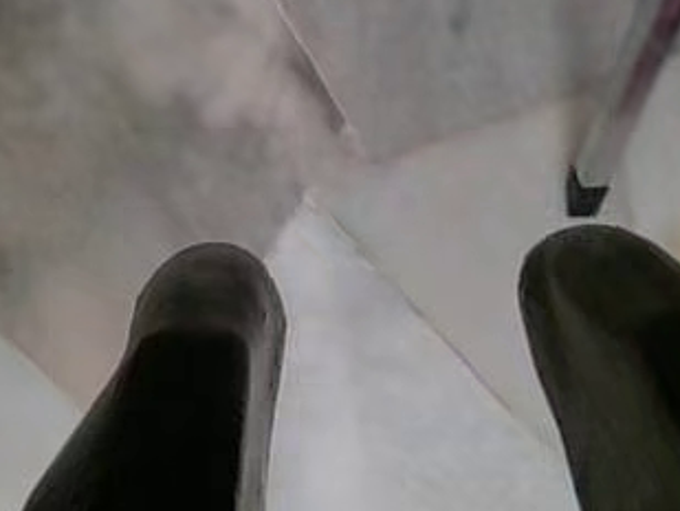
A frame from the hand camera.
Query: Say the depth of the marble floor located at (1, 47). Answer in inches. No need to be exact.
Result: 26 inches
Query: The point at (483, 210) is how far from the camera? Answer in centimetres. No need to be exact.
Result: 68 centimetres
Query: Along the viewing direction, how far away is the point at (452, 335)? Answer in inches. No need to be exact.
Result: 27 inches
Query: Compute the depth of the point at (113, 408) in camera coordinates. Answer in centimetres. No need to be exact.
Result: 7 centimetres
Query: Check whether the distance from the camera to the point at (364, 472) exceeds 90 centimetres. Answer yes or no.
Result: no
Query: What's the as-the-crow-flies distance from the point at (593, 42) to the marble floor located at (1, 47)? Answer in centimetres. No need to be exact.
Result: 45 centimetres
